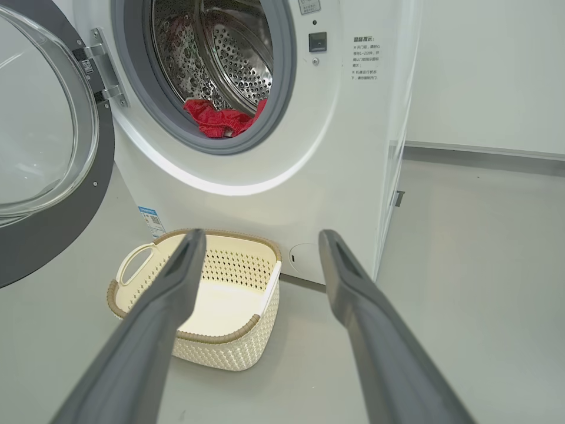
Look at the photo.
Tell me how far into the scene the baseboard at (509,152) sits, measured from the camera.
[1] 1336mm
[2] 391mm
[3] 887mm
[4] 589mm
[3]
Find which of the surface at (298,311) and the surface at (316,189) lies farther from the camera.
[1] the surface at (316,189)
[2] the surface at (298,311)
[2]
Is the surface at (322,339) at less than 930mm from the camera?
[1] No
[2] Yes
[2]
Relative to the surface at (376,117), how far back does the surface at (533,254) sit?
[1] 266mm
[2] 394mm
[1]
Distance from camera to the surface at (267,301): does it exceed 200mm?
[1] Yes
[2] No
[1]
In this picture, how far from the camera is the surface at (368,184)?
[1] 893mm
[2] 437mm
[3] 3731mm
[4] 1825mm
[2]
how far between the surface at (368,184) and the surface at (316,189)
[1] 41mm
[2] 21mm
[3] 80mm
[3]
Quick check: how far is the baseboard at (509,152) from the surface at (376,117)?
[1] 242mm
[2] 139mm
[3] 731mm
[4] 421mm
[3]
